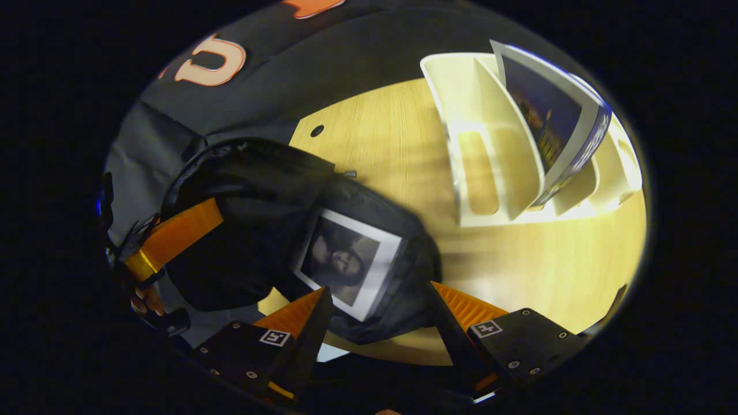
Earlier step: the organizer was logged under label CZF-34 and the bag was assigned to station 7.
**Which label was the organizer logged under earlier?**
The organizer was logged under label CZF-34.

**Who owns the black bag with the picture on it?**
I can't tell from the photo who owns the bag.

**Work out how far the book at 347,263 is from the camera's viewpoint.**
0.304 metres

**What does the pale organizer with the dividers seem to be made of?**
It seems to be made of smooth, rigid plastic.

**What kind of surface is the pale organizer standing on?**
A light wood-grain tabletop.

